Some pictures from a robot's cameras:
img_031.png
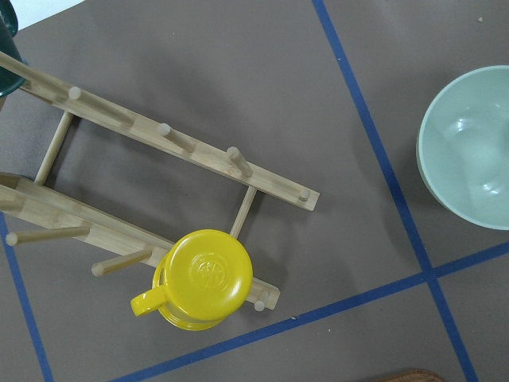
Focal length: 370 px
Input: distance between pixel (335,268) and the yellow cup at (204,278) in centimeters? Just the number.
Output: 15.0
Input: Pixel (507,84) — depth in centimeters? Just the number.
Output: 31.0
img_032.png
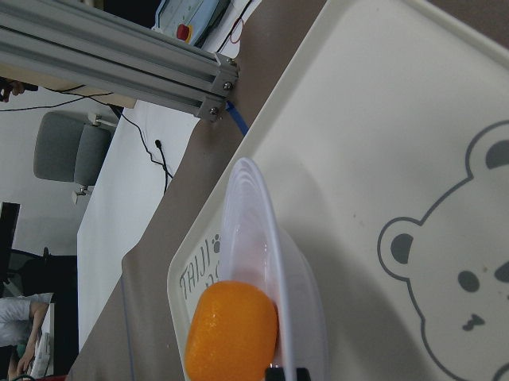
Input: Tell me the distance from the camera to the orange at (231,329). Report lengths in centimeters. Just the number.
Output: 18.3
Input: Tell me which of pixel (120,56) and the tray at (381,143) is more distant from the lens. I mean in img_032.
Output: pixel (120,56)
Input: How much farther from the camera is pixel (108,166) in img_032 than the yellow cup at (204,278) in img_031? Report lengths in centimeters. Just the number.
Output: 102.5
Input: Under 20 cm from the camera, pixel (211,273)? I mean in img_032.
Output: no
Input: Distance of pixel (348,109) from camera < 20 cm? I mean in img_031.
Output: no
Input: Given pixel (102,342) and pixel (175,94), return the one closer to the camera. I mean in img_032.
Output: pixel (175,94)
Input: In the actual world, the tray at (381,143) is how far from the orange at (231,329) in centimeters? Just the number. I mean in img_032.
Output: 14.5
